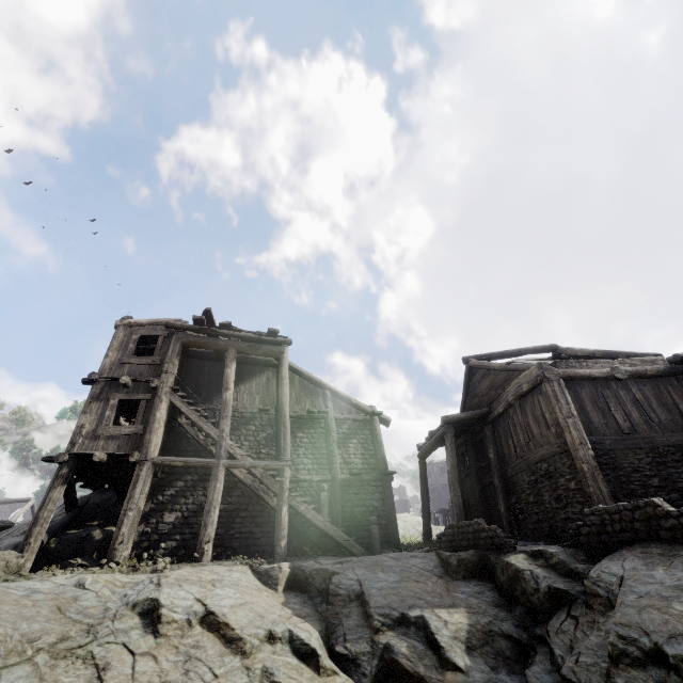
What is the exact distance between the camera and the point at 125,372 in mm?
12938

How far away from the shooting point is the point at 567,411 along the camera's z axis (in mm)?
11023

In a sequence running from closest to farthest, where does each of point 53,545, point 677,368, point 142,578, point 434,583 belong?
point 142,578, point 434,583, point 53,545, point 677,368

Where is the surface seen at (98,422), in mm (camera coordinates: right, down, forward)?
(-8337, 2767, 11727)

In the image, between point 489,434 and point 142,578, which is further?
point 489,434

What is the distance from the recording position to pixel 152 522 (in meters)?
12.3

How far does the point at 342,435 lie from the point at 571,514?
30.4 feet

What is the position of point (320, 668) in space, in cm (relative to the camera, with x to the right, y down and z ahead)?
(-42, 654, 683)

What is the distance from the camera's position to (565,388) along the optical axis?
11.5 metres

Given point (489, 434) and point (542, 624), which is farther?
point (489, 434)

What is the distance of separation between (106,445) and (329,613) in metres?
8.73

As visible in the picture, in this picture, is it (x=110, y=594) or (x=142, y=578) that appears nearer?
(x=110, y=594)

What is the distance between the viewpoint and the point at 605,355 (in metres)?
15.0

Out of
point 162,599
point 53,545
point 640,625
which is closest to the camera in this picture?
point 640,625

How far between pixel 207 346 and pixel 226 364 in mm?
1179

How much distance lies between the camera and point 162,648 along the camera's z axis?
20.2 feet

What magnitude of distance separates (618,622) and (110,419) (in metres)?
14.0

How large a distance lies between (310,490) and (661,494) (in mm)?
11805

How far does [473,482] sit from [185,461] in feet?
42.5

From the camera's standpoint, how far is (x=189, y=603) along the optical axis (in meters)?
7.02

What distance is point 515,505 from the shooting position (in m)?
13.4

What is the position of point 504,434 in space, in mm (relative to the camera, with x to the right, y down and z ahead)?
(7003, 4018, 14695)

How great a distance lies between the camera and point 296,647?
23.3ft
